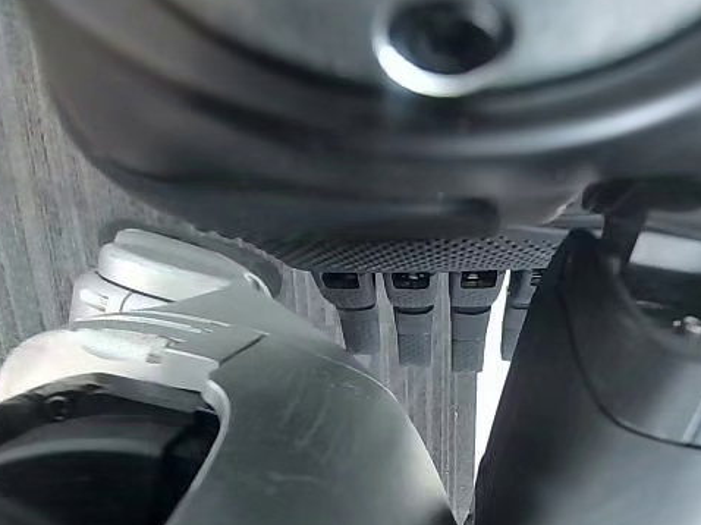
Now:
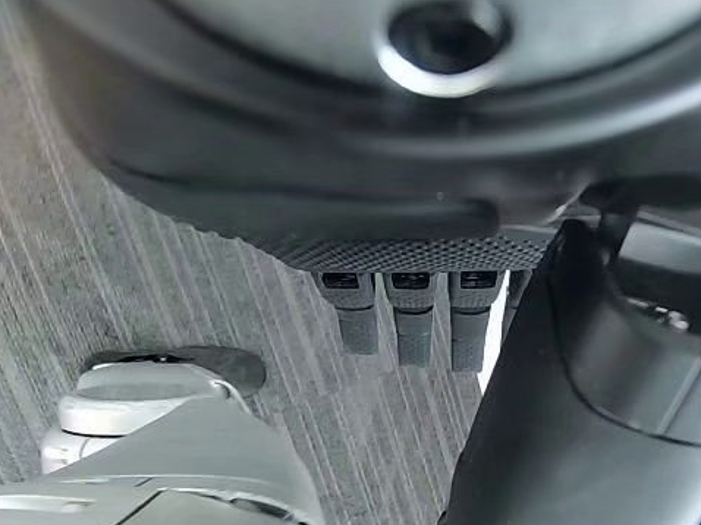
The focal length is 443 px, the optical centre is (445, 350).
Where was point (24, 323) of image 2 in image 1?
[53, 169]
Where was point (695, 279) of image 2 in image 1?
on the gripper
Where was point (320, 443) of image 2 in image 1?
hidden
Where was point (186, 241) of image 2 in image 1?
hidden
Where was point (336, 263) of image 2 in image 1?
on the gripper
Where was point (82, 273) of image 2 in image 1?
hidden
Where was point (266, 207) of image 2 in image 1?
on the gripper
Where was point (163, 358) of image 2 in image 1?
[184, 246]
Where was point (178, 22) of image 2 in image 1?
on the gripper
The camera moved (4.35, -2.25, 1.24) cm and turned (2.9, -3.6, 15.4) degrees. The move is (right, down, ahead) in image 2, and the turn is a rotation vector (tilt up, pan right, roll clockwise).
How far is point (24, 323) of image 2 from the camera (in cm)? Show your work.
In image 1: (53, 169)
Lens distortion: small
With the camera's turn undone = (53, 169) rotated by (-2.9, 3.6, -15.4) degrees = (76, 302)
Shift in x = 76 - 24 = 52 px
Pixels from centre = 76 - 445 = -369 px
Depth = (focal length * move right - pixels from centre * move ahead) / shift = (443 * 4.35 - (-369) * 1.24) / 52 = (1927.05 - (-457.56)) / 52 = 2384.61 / 52 = 45.9 cm
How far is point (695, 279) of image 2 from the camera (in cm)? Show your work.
In image 1: it moves with the camera, so can't triangulate
Depth ≈ 6.0 cm
